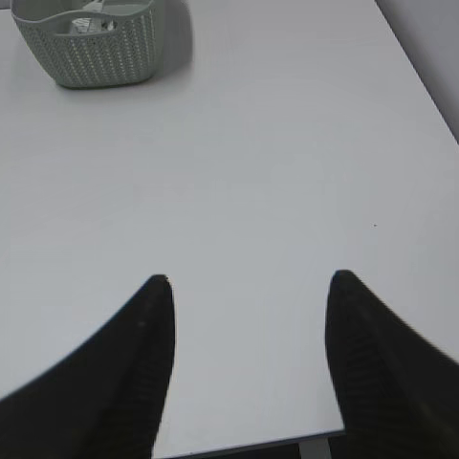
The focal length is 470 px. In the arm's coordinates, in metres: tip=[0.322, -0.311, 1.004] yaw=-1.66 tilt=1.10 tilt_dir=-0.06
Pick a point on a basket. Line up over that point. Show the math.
Basket: at (93, 43)
Where the gripper would land: below the image
Error right in the image ≈ -0.160 m
Error up in the image ≈ 0.375 m
Image right, in the arm's axes = (cos(yaw), sin(yaw)) = (cos(-1.66), sin(-1.66)) = (-0.089, -0.996)
Image up, in the arm's axes = (-sin(yaw), cos(yaw)) = (0.996, -0.089)
Move = error right × image right + error up × image up = -0.160 × (-0.089, -0.996) + 0.375 × (0.996, -0.089) = (0.388, 0.126) m
Target = tip + move = (0.322, -0.311) + (0.388, 0.126) = (0.710, -0.185) m
Length of the move = √(0.388² + 0.126²) = 0.408 m
Lined up before the move (within 0.02 m)? 0.408 ≥ 0.02, so no
